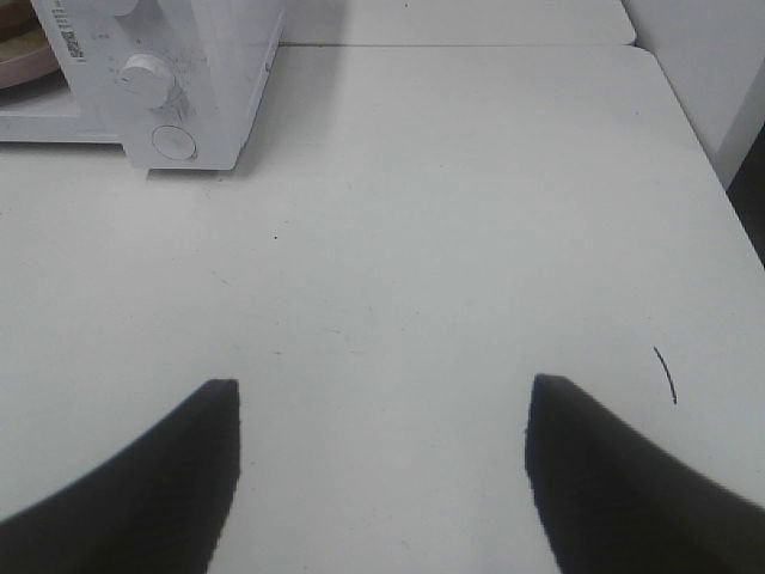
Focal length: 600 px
Operator: Left or right of the gripper: the microwave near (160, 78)?
Robot: left
Operator: How far does the hand have to reach forward to get level with the microwave?
Robot: 36.1 cm
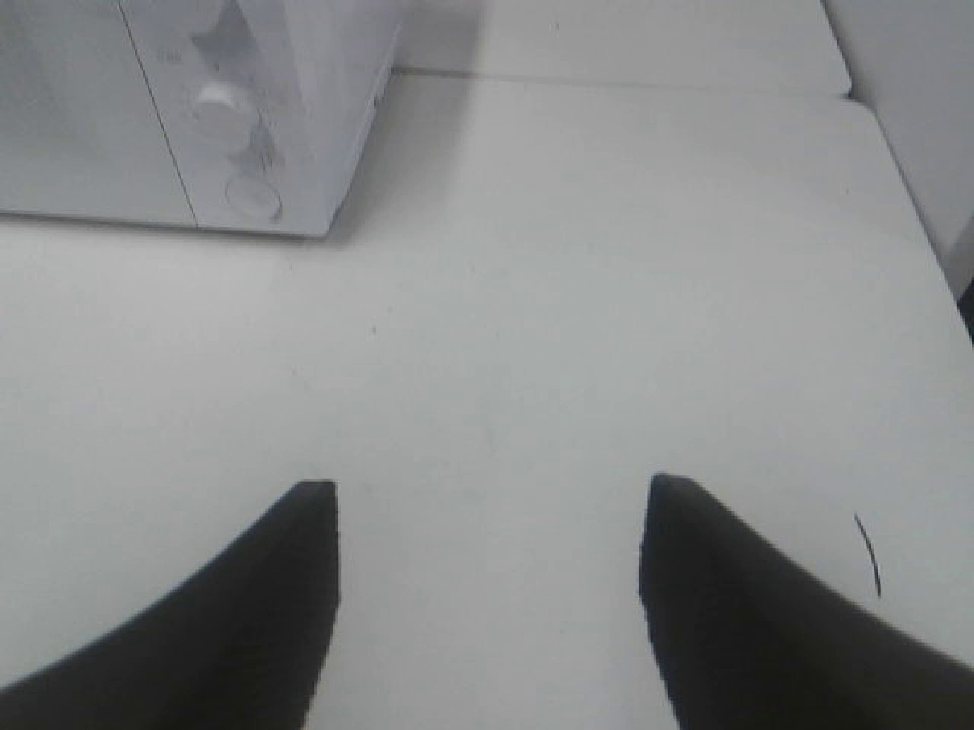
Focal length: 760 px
Operator: Left or right of the gripper: the microwave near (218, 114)?
Robot: left
Operator: How far does the hand have to reach forward to get level with the microwave?
Robot: 35.6 cm
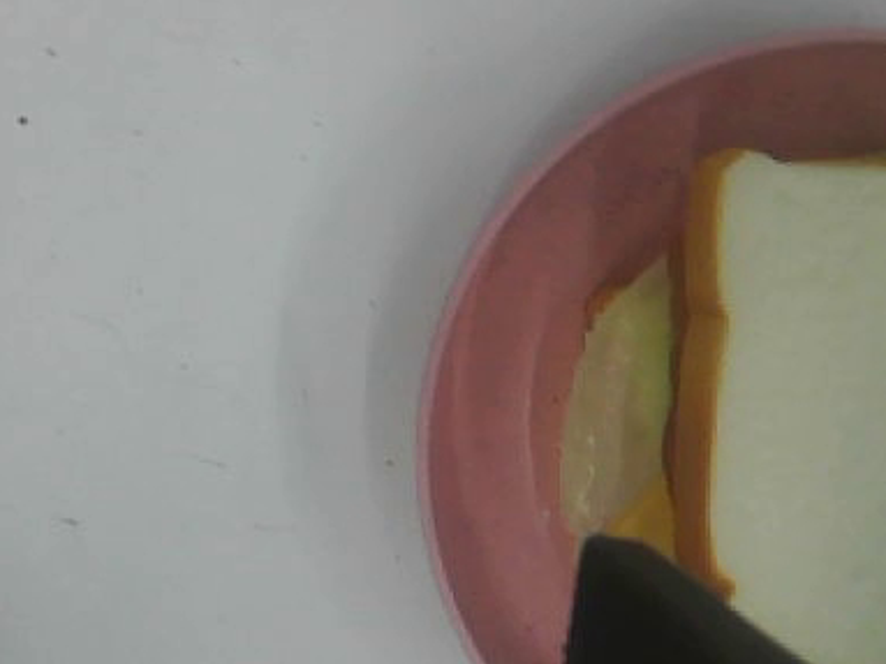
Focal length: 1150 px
Operator: Left or right of the gripper: the round pink plate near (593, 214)?
Robot: right
Operator: How far does the hand have to reach forward to get level with the round pink plate?
Robot: 18.1 cm
